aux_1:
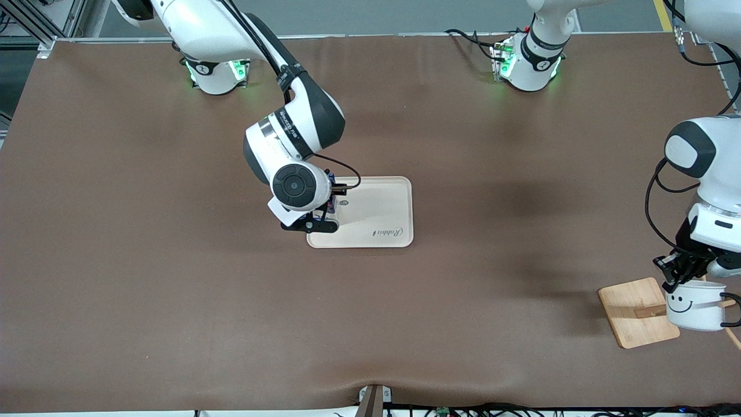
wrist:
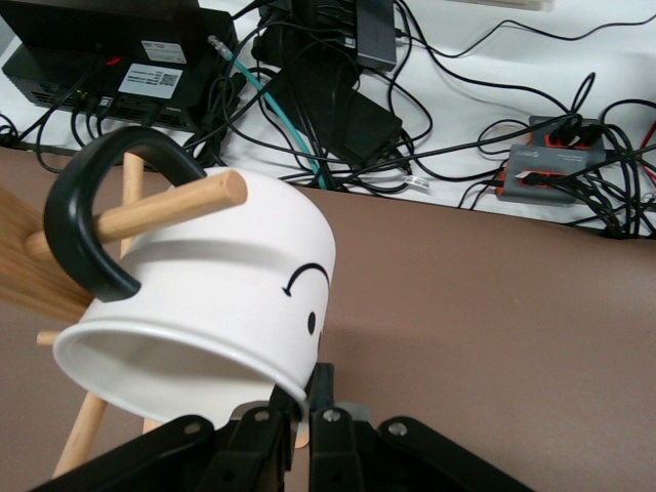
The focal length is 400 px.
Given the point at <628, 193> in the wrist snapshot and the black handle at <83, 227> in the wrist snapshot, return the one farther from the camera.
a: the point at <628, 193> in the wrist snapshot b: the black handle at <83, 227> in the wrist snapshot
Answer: a
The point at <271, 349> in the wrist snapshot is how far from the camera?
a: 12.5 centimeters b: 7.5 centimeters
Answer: a
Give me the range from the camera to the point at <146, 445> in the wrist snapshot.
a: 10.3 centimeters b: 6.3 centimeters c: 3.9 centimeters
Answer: a
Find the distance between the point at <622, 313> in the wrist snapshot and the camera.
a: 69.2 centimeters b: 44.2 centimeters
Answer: b
